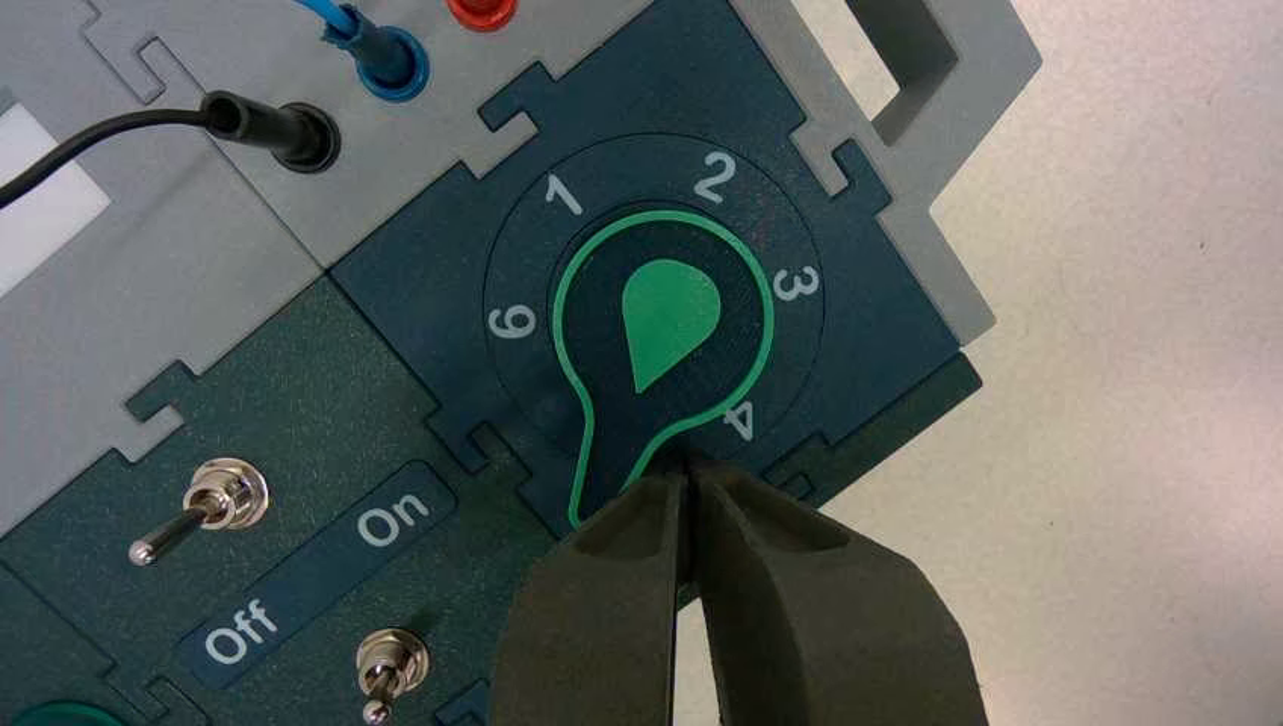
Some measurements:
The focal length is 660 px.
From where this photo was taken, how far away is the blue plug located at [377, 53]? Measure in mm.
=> 114 mm.
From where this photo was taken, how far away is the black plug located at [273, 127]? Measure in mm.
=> 112 mm.
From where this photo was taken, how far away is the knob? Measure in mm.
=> 120 mm.
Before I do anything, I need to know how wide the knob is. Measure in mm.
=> Close to 19 mm.
